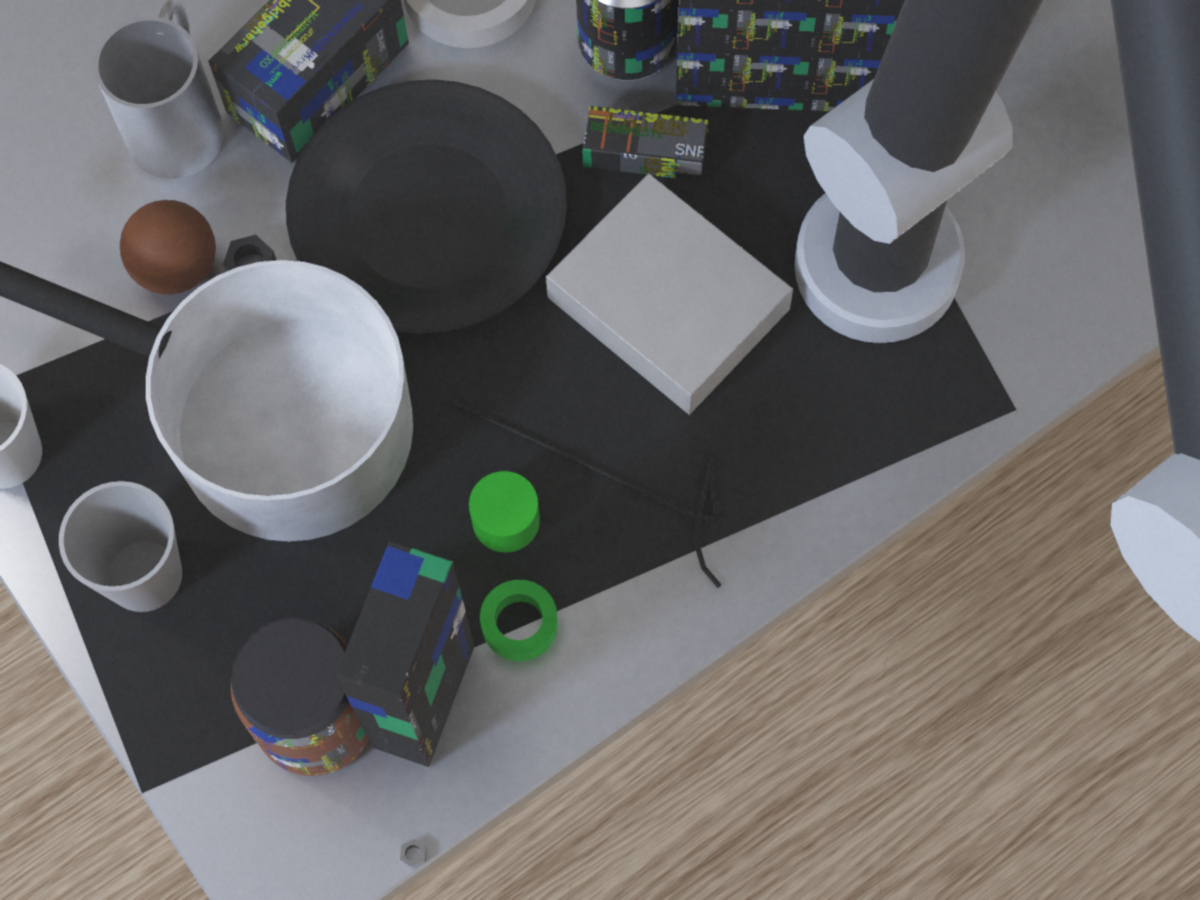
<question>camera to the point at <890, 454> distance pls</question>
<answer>about 155 cm</answer>
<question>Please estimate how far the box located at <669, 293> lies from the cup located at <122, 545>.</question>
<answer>about 41 cm</answer>
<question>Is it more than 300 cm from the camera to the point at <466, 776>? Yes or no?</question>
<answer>no</answer>
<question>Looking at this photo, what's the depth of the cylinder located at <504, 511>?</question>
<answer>about 150 cm</answer>
